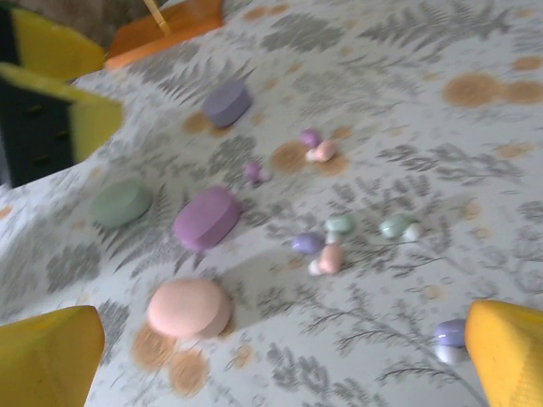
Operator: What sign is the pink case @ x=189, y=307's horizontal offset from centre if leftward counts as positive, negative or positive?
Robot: positive
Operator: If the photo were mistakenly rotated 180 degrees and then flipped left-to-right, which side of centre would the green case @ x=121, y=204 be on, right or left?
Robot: left
